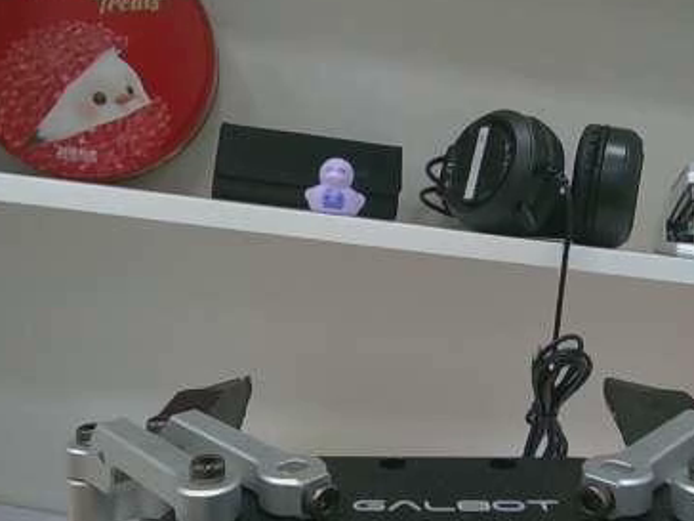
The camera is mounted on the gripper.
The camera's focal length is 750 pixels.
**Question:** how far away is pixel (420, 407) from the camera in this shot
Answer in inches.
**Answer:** 31 in

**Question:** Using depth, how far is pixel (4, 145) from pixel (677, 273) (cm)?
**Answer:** 56 cm

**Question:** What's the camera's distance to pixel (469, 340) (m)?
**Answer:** 0.78 m

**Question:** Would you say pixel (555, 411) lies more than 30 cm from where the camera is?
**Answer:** Yep

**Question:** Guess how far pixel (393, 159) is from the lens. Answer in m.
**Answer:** 0.68 m

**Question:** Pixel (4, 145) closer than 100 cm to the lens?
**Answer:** Yep

